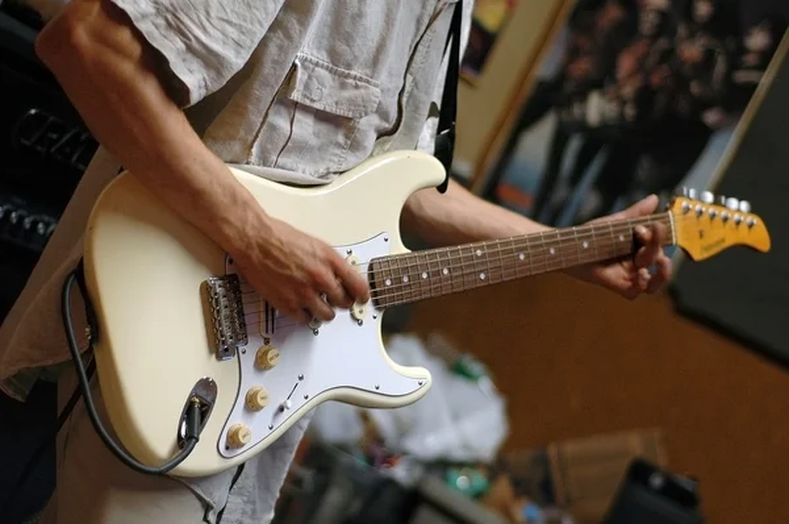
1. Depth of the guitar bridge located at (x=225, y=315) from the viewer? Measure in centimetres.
120.5 cm.
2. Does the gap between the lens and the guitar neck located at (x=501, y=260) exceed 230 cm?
nope
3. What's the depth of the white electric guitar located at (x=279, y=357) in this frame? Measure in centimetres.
Looks like 125.6 cm.
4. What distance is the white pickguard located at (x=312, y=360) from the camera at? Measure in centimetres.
Close to 128.3 cm.
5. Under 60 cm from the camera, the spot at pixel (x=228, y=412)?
nope
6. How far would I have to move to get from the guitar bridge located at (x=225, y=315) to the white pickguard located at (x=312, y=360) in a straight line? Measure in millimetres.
Somewhere around 127 mm.
